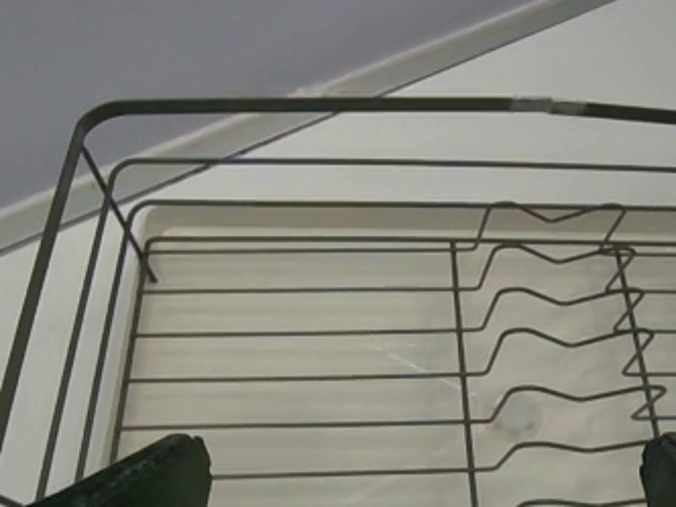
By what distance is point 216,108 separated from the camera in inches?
18.14

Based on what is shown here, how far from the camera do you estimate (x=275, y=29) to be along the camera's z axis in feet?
2.073

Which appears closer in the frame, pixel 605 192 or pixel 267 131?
pixel 605 192

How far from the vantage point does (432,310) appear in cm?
49.4

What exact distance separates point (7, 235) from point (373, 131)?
276mm

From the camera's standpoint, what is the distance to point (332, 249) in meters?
0.523

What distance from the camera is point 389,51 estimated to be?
709 mm

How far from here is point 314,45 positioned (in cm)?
66.3

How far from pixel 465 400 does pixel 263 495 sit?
0.410 feet

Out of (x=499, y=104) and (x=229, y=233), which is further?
(x=229, y=233)

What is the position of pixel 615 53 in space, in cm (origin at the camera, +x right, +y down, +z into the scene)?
(24.7, -17.8, 70.6)

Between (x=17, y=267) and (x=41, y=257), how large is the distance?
0.181 m

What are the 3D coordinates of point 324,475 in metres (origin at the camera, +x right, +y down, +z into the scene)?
(-0.007, 0.120, 0.428)

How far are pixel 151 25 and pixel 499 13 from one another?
32.6 cm

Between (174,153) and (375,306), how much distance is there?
235 mm

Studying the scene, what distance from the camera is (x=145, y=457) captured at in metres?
0.129

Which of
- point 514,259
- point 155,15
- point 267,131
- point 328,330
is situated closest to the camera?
point 328,330

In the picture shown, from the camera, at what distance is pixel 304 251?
523 mm

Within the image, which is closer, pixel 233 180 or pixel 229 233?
pixel 229 233

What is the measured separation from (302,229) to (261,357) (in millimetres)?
103

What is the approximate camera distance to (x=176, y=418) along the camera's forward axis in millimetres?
452

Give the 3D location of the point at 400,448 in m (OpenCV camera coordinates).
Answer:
(0.035, 0.109, 0.439)

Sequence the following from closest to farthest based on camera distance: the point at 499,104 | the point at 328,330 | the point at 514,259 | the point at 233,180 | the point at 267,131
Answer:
the point at 499,104
the point at 328,330
the point at 514,259
the point at 233,180
the point at 267,131
